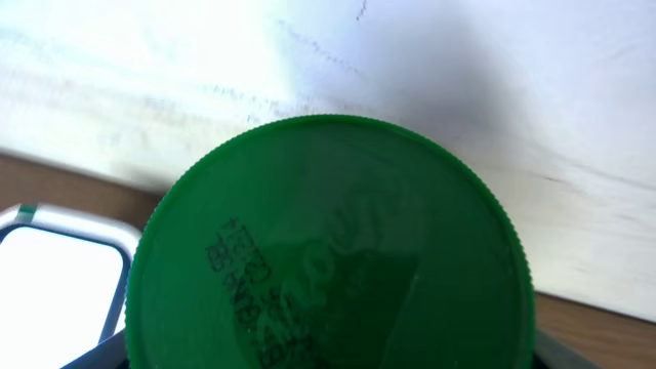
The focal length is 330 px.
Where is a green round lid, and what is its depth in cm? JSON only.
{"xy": [329, 257], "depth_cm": 6.8}
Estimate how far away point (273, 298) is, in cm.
6.6
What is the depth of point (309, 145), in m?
0.072
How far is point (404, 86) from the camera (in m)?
0.128
